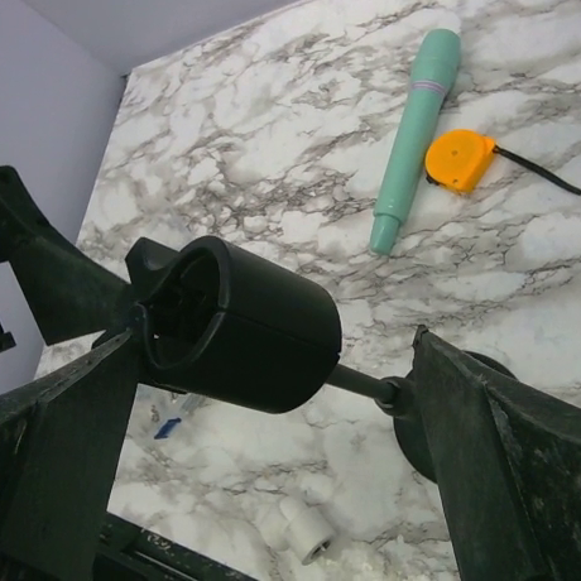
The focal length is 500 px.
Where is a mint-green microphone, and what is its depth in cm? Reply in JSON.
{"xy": [433, 75], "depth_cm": 48.2}
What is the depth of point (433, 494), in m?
0.398
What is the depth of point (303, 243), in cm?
55.5
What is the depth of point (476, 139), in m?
0.455
